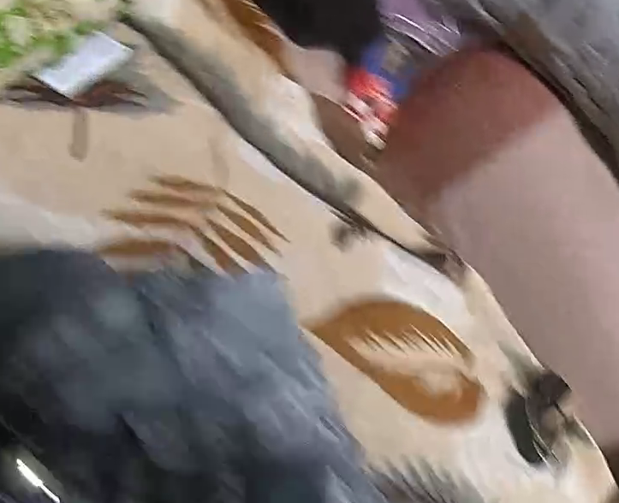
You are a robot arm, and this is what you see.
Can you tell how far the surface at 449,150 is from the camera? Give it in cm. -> 54 centimetres
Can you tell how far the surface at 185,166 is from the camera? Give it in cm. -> 32 centimetres
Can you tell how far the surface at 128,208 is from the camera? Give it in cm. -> 28 centimetres
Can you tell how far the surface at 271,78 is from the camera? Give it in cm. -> 40 centimetres
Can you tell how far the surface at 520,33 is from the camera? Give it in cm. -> 50 centimetres
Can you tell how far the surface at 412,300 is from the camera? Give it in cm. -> 41 centimetres
